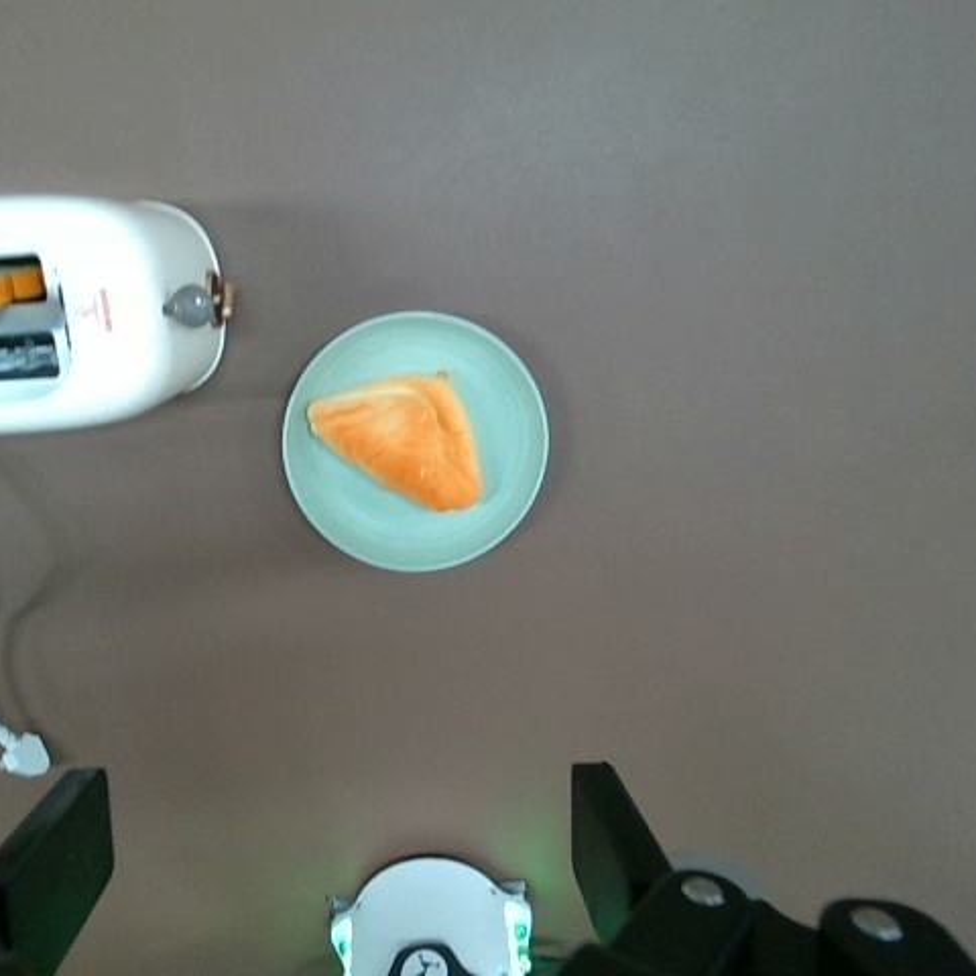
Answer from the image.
The bread slice near x=399, y=428 is located 0.42 m from the end effector's fingertips.
